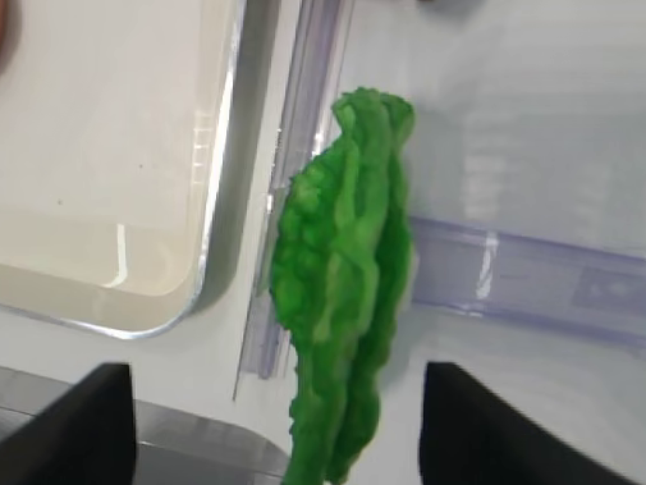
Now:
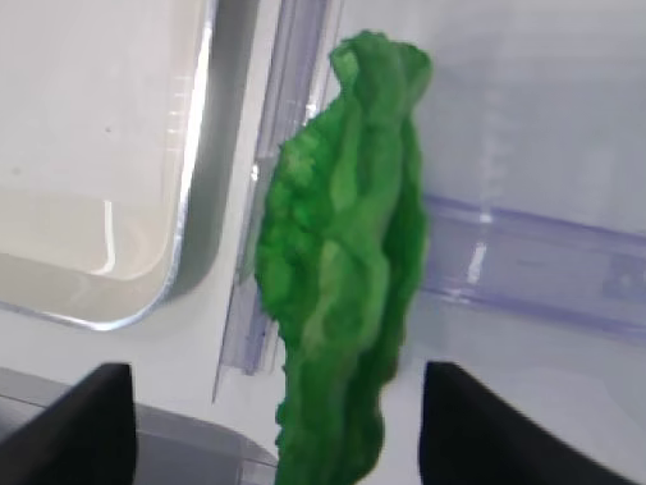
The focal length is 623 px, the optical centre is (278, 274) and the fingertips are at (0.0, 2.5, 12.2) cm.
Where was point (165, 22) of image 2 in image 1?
[192, 72]
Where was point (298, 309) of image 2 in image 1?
[308, 317]
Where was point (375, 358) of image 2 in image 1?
[376, 345]
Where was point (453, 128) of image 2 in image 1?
[446, 162]
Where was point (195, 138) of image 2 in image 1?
[217, 170]
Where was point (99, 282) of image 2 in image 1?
[127, 297]
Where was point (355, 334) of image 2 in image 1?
[354, 321]
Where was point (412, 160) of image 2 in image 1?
[399, 190]
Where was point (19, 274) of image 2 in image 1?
[56, 290]
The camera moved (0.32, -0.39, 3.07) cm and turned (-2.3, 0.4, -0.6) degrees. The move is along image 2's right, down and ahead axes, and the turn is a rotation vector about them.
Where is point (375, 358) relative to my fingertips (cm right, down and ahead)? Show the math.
In image 1: (376, 345)
Lens distortion: small
Without the rotation = (376, 345) rotated by (2.3, -0.4, 0.6) degrees = (371, 321)
Disparity in y = 321 − 358 = -37 px
Pixels from centre = 321 − 274 = 47 px
Depth = (focal length × move down − pixels from centre × move ahead) ÷ disparity = (623 × (-0.39) − 47 × 3.07) ÷ (-37) = (-242.97 − 144.29) ÷ (-37) = -387.26 ÷ (-37) = 10.5 cm
Right of the camera = (x − centre x) × depth ÷ focal length = (375 − 278) × 10.5 ÷ 623 = 1.6 cm
Down from the camera = (y − centre y) × depth ÷ focal length = (358 − 274) × 10.5 ÷ 623 = 1.4 cm
From the fingertips = (right, down, depth) − fingertips = (1.6, 1.4, 10.5) − (0.0, 2.5, 12.2) = (1.6, -1.1, -1.7) cm
Would closing now pinch that exact spot? maybe
